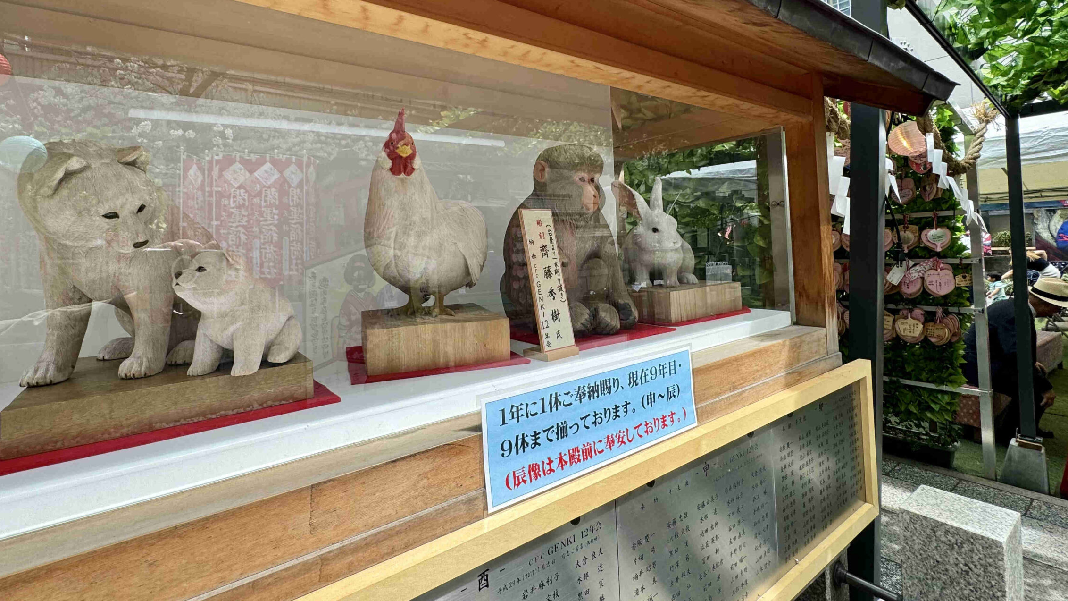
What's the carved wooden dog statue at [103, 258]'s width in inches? Approx. 10.9 inches
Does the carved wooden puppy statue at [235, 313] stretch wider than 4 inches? Yes
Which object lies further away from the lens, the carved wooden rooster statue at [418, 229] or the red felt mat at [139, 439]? The carved wooden rooster statue
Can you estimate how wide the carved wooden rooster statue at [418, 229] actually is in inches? Approx. 9.6 inches
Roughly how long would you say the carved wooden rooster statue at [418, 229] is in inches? Approx. 15.4 inches
